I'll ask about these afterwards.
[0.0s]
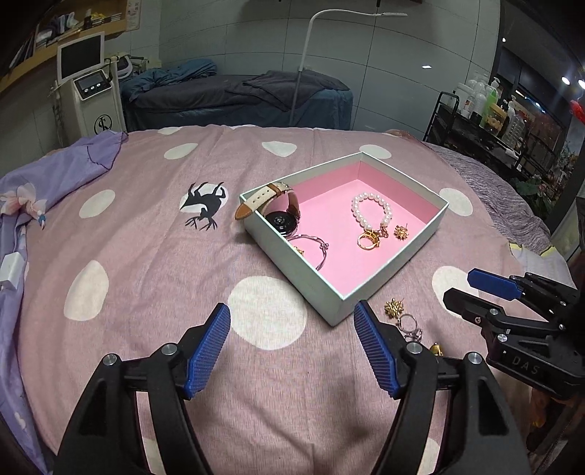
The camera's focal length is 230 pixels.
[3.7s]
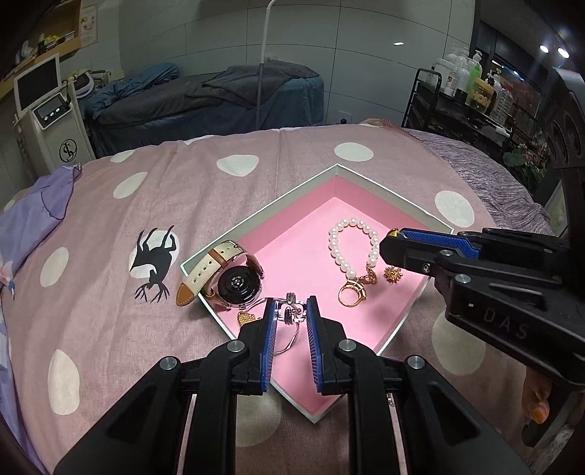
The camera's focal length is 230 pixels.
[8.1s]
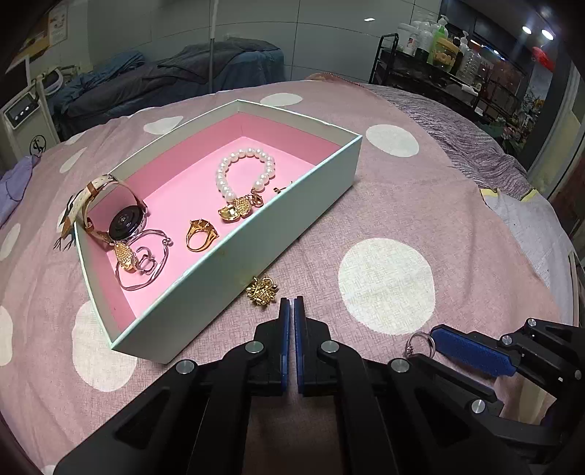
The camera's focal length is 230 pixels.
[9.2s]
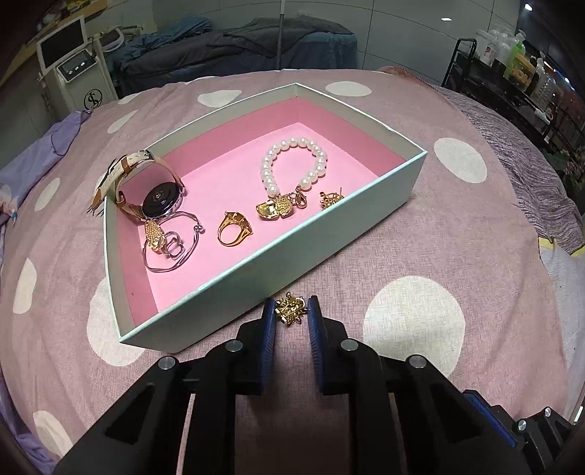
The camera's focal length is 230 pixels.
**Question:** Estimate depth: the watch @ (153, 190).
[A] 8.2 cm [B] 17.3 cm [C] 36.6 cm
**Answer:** B

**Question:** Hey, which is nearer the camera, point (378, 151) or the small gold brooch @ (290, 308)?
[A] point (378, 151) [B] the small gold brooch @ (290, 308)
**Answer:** B

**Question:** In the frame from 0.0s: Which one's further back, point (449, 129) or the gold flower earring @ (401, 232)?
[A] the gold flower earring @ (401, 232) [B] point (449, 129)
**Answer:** B

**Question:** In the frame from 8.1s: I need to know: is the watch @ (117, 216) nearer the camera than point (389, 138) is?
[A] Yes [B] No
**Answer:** A

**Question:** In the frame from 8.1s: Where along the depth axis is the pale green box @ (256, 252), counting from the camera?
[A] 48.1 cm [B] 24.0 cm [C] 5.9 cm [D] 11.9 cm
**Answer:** D

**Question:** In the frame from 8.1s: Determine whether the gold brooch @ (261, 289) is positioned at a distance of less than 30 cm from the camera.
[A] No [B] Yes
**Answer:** B

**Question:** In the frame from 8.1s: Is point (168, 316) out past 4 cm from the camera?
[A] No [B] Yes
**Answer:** B

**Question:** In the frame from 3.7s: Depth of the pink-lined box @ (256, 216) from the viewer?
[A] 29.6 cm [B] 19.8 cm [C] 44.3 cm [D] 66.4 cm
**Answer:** B

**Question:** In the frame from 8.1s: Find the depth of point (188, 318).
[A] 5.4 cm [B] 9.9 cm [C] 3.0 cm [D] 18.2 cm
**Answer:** B

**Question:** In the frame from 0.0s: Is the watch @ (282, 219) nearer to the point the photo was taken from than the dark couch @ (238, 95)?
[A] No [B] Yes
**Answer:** B

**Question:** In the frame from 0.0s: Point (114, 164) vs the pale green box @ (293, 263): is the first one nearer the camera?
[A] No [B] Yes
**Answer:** A

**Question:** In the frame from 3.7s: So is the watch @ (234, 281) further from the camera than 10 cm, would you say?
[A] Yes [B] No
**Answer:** A

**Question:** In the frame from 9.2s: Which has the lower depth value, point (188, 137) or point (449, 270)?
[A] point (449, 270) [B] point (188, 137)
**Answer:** A

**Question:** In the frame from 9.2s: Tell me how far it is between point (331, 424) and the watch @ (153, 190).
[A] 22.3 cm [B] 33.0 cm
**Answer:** A

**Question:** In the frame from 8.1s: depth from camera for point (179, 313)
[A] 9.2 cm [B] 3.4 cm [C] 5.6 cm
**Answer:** A

